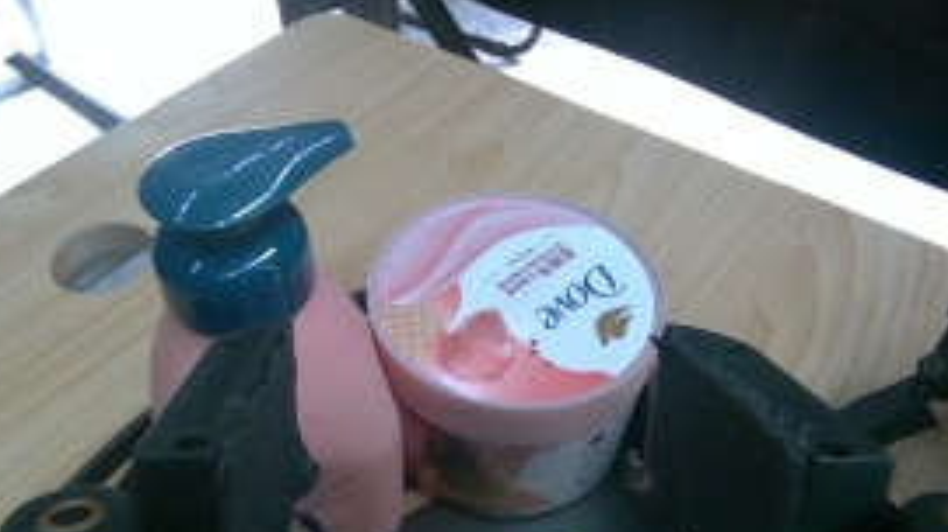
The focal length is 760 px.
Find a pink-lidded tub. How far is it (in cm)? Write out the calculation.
Location: (515, 295)
Opposite edges: (489, 198), (564, 500)
Span in pixels = √((564 − 489)² + (500 − 198)²) = 311 px
Actual span ≈ 11.0 cm
Distance = focal length × actual span ÷ span in pixels = 760 × 11.0 ÷ 311 = 26.9 cm
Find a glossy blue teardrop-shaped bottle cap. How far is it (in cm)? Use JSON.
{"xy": [232, 257], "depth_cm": 17.4}
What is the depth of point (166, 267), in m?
0.177
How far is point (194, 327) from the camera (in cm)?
18.5
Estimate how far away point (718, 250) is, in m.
0.360
